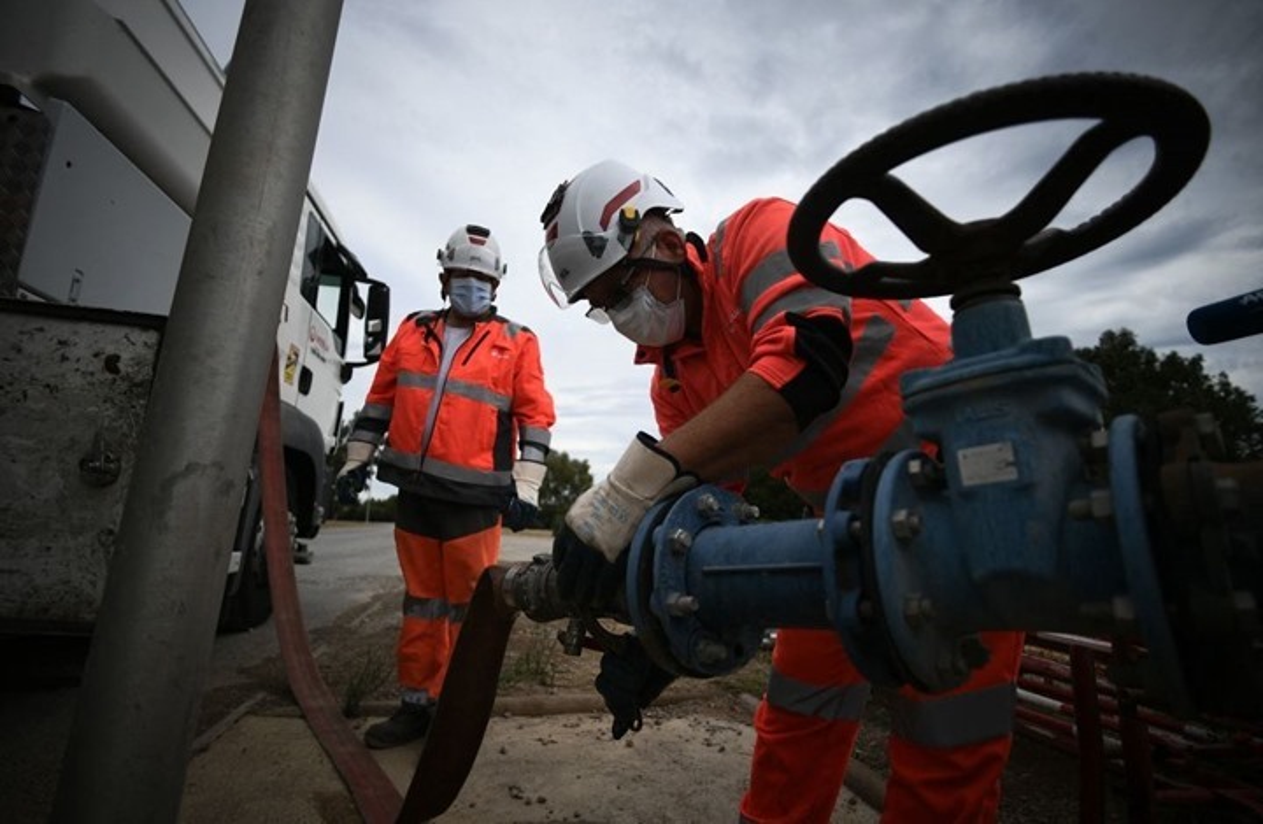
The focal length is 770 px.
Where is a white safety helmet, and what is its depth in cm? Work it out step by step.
Position in the image: (595, 225)
Edges: (544, 290), (641, 174)
Apparent span = √((641 − 544)² + (290 − 174)²) = 151 px
Actual span ≈ 27.2 cm
Distance from the camera = focal length × actual span / apparent span = 770 × 27.2 / 151 = 138.7 cm
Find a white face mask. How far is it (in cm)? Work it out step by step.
Position in the image: (649, 318)
Edges: (606, 312), (683, 323)
Apparent span = √((683 − 606)² + (323 − 312)²) = 78 px
Actual span ≈ 13.4 cm
Distance from the camera = focal length × actual span / apparent span = 770 × 13.4 / 78 = 132.3 cm
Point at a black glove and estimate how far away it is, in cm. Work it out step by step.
Position in the image: (630, 684)
Edges: (621, 737), (635, 639)
Apparent span = √((635 − 621)² + (737 − 639)²) = 99 px
Actual span ≈ 13.1 cm
Distance from the camera = focal length × actual span / apparent span = 770 × 13.1 / 99 = 101.9 cm
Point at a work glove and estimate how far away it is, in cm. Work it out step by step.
Position in the image: (613, 521)
Edges: (562, 598), (660, 449)
Apparent span = √((660 − 562)² + (598 − 449)²) = 178 px
Actual span ≈ 21.8 cm
Distance from the camera = focal length × actual span / apparent span = 770 × 21.8 / 178 = 94.3 cm
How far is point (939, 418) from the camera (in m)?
0.654
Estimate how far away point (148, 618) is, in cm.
80.7
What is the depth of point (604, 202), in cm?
137.7
